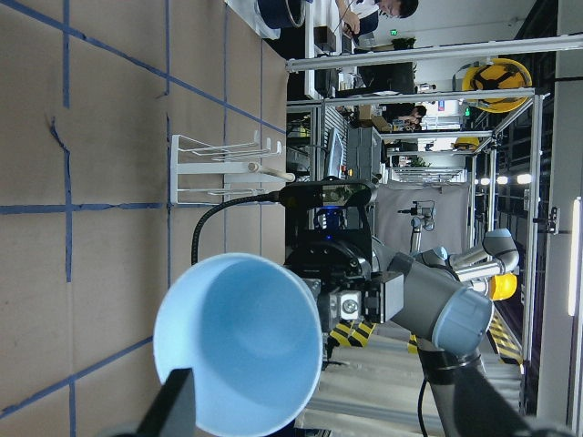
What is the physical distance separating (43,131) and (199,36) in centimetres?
45.9

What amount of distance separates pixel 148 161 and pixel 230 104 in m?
0.37

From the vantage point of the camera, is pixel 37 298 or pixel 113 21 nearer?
pixel 37 298

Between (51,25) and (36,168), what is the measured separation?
0.19 meters

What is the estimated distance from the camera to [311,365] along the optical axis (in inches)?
8.37

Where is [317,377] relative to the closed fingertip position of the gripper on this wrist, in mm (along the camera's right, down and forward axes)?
(-2, 13, 28)

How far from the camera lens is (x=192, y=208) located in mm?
880

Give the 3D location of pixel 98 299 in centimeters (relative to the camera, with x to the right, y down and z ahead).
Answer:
(-29.5, 12.3, 63.2)

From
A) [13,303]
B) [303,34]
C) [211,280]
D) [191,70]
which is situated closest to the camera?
[211,280]

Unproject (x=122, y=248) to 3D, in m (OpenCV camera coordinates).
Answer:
(-0.278, 0.050, 0.678)

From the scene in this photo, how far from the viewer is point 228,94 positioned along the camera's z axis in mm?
1024

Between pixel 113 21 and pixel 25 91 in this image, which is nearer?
pixel 25 91

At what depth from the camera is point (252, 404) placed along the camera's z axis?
20.8 centimetres

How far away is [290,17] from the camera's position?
115.3cm

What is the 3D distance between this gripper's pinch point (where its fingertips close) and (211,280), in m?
0.09

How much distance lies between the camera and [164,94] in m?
0.78

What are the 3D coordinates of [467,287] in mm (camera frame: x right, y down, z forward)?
(185, 74, 453)

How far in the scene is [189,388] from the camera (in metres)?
0.14

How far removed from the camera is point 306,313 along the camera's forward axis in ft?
0.77

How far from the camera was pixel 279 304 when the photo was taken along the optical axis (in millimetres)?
248

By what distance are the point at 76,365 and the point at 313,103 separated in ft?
5.04

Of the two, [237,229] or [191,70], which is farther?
[237,229]

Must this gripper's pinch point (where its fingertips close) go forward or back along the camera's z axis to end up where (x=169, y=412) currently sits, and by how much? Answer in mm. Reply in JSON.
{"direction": "back", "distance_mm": 45}

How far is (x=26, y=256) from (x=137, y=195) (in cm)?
22.3

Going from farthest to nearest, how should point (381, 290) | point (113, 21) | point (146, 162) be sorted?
1. point (146, 162)
2. point (113, 21)
3. point (381, 290)

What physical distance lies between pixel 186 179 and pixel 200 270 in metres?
0.69

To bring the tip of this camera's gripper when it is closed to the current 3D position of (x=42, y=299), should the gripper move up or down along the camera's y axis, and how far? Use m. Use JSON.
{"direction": "down", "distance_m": 0.045}
